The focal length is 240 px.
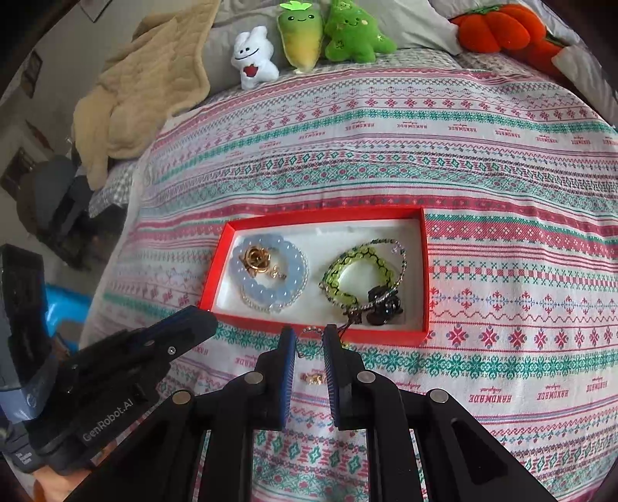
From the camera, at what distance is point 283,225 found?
212 millimetres

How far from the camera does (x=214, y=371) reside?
0.706 ft

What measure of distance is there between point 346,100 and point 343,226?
24.8 cm

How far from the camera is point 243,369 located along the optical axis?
0.700ft

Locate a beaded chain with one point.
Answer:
(309, 331)

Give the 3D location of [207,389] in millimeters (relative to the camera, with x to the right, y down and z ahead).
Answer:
(-107, 123, 210)

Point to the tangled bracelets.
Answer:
(359, 270)

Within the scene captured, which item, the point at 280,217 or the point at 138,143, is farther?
the point at 138,143

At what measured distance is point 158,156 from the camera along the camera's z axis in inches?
19.11

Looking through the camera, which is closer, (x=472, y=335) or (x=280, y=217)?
(x=472, y=335)

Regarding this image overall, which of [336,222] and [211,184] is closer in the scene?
[336,222]

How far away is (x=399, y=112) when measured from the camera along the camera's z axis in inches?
10.37

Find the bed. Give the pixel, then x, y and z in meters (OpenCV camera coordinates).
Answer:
[502,173], at (0.220, -0.112, 0.189)

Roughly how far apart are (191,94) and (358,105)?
1.957 ft

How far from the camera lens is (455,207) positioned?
0.20 metres

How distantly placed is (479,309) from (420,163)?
0.17 meters

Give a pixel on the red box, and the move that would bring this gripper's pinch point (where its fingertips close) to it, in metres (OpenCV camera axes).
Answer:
(425,270), offset (0.073, -0.037, 0.012)

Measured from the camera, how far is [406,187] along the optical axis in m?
0.22

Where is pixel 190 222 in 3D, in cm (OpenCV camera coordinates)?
(-17.7, -7.3, 31.5)

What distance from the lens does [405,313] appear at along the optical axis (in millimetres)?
148

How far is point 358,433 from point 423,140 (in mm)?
326
